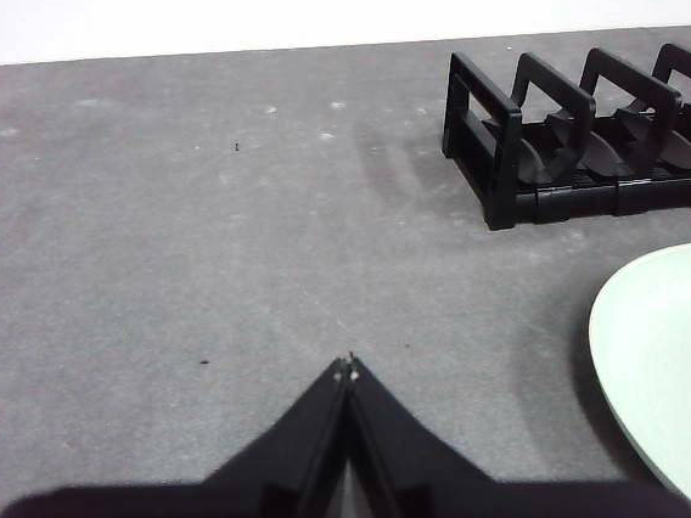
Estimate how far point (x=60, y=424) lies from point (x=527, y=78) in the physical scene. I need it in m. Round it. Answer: 0.36
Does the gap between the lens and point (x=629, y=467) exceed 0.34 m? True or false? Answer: False.
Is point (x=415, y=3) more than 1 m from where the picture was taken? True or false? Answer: False.
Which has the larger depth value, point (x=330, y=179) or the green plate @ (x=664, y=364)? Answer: point (x=330, y=179)
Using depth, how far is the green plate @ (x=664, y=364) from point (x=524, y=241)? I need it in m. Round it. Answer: 0.11
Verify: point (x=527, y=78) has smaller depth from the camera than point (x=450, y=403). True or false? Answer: False.
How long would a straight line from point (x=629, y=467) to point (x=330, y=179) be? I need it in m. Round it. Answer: 0.27
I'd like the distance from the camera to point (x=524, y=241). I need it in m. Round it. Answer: 0.35
